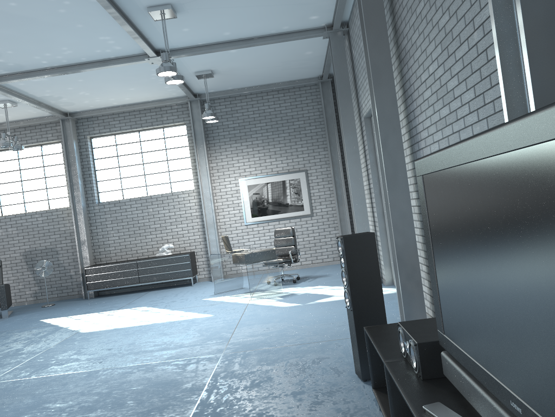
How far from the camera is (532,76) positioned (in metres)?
1.66

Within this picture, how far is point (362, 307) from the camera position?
3429mm

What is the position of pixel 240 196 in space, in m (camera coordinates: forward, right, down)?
(10.45, -0.81, -0.27)

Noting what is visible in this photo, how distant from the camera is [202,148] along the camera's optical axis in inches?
404

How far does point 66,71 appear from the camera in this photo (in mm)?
7498

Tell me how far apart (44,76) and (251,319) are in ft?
16.6

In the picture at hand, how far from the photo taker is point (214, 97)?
10240 mm

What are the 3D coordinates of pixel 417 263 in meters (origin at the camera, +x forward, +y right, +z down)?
(4.44, 1.30, 0.51)

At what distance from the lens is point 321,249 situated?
10380 mm

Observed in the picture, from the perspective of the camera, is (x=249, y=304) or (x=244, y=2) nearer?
(x=244, y=2)

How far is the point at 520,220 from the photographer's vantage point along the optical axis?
1.09 metres

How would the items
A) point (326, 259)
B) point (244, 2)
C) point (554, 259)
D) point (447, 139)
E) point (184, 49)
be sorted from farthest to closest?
point (326, 259)
point (184, 49)
point (244, 2)
point (447, 139)
point (554, 259)

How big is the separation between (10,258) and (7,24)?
6.40 metres

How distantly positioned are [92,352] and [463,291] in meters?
4.87

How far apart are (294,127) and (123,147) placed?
384 centimetres

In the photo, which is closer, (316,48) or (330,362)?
(330,362)

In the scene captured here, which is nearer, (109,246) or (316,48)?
(316,48)

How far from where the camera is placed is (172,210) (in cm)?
1050

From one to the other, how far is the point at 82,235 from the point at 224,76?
4.60 m

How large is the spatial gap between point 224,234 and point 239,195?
92 cm

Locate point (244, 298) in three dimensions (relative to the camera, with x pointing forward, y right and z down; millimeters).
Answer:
(7621, -520, 1422)

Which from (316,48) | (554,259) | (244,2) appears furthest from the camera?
(316,48)

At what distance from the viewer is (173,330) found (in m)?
5.98
